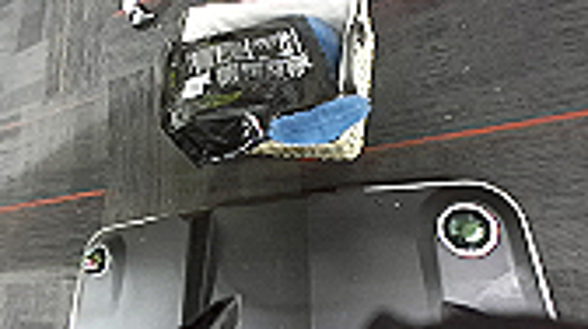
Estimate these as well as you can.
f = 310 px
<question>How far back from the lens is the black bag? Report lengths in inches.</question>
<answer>19.8</answer>
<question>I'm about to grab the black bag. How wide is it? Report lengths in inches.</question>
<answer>10.9</answer>
